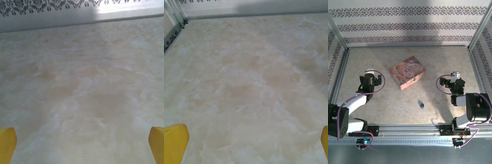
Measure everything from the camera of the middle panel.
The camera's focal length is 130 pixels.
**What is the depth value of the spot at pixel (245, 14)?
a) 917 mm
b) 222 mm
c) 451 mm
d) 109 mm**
c

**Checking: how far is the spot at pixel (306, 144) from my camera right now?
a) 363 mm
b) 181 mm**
b

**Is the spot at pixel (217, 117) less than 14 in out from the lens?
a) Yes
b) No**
a

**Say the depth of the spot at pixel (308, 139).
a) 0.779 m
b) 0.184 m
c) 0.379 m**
b

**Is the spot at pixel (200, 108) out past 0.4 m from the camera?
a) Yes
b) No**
b

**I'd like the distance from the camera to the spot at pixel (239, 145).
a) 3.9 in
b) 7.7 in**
b

